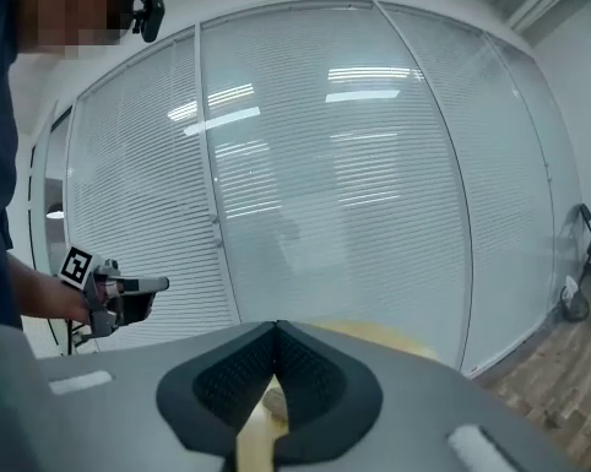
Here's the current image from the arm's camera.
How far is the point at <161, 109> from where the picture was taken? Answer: roughly 64.8 centimetres
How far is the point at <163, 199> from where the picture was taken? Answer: roughly 66.5 centimetres
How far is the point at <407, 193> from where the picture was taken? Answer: roughly 67.5 centimetres
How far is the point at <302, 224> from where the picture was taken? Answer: roughly 67.8 centimetres
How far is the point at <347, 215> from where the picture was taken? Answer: roughly 67.8 centimetres
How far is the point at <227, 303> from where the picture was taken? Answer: roughly 68.2 centimetres
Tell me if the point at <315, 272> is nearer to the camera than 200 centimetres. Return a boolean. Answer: true
